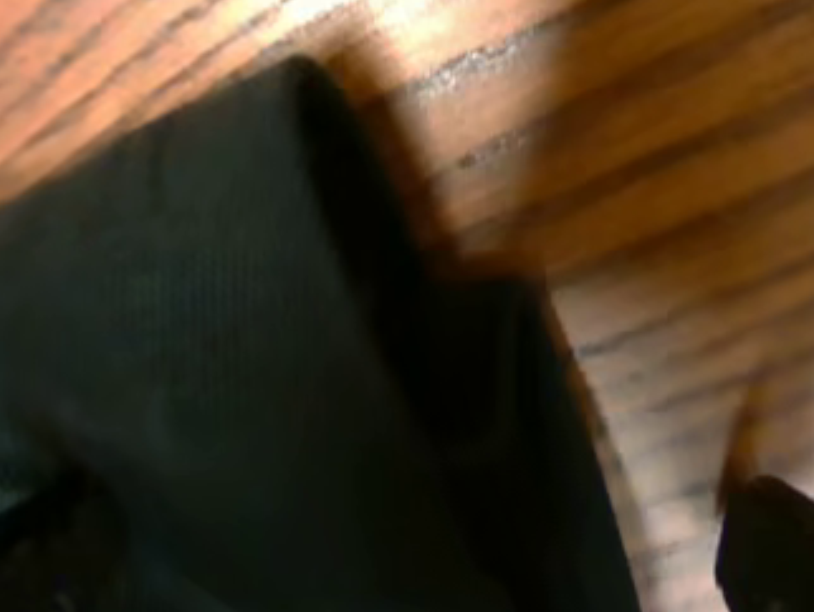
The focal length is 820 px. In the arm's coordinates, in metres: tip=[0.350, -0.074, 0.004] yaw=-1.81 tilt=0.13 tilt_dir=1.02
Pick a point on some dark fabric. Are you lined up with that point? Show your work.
Dark fabric: at (185, 332)
Spot straight below the gripper: (420, 491)
Offset right in the image ≈ -0.028 m
Offset up in the image ≈ 0.020 m
Image right, in the arm's axes = (cos(yaw), sin(yaw)) = (cos(-1.81), sin(-1.81)) = (-0.237, -0.972)
Image up, in the arm's axes = (-sin(yaw), cos(yaw)) = (0.972, -0.237)
Move = offset right × image right + offset up × image up = -0.028 × (-0.237, -0.972) + 0.020 × (0.972, -0.237) = (0.026, 0.022) m
Target = tip + move = (0.350, -0.074) + (0.026, 0.022) = (0.376, -0.052) m
Distance to move = √(0.026² + 0.022²) = 0.034 m
Lined up (within 0.02 m)? 0.034 ≥ 0.02, so no
